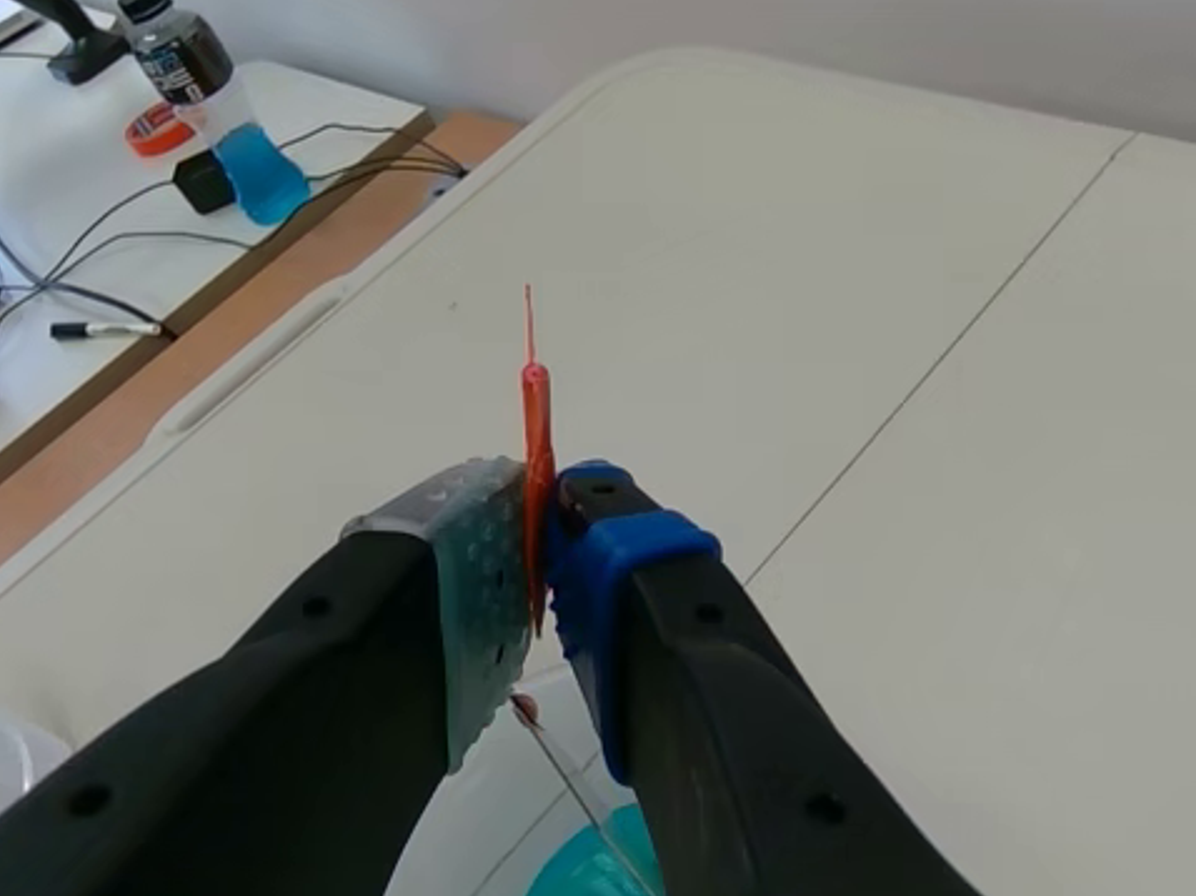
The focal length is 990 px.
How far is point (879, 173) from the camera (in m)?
0.396
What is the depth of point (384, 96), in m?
1.040
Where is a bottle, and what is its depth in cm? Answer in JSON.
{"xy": [181, 56], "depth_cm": 81.8}
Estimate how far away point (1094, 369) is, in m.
0.309
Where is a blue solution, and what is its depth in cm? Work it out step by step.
Pixel: (268, 183)
Edges: (236, 196), (282, 153)
Size in the image = √((282 - 236)² + (196 - 153)²) = 63 px
True size ≈ 6.0 cm
Depth = focal length × true size / size in the image = 990 × 6.0 / 63 = 94.3 cm
